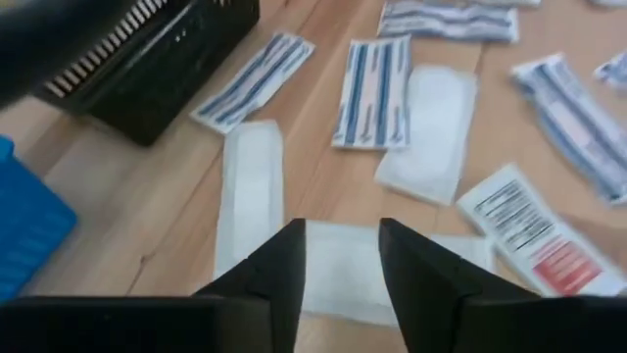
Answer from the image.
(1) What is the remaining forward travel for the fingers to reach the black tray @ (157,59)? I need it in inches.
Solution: 3 inches.
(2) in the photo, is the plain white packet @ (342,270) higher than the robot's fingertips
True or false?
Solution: False.
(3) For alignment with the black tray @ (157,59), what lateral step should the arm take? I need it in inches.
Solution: Left: 4 inches.
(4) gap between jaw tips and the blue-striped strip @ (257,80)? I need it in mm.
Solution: 141 millimetres.
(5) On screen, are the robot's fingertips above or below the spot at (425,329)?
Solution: In the frame, the robot's fingertips are above the spot at (425,329).
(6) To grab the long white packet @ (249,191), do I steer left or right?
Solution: Left.
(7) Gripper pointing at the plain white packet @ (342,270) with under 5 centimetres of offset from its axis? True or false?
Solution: True.
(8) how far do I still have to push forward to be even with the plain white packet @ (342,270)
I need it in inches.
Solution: 1 inch.
